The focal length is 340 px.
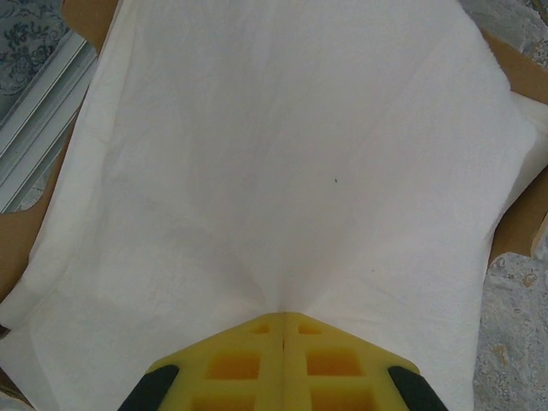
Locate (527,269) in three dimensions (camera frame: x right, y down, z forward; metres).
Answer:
(0.147, 0.037, 0.196)

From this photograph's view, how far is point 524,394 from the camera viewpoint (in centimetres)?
20.2

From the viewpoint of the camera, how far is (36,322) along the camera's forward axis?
0.450 ft

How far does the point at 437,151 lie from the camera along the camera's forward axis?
0.134 metres

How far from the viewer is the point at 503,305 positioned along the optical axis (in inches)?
7.75

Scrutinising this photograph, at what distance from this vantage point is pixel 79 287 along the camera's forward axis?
0.139 metres

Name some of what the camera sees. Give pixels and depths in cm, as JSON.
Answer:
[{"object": "white napkin", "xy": [282, 171], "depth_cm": 12.4}]

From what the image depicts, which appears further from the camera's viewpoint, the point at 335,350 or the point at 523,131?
the point at 523,131

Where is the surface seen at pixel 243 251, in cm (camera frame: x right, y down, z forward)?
(-1.3, 1.7, 12.4)

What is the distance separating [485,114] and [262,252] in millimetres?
106

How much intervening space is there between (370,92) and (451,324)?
9.8 cm

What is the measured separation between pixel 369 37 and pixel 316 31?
20 mm

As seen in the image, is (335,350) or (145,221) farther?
(145,221)

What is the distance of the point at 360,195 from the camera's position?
12.9 centimetres

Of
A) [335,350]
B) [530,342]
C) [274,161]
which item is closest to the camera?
[335,350]

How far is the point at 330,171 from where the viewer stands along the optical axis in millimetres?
127

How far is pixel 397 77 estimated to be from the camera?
126 millimetres

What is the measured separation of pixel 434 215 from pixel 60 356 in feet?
0.529
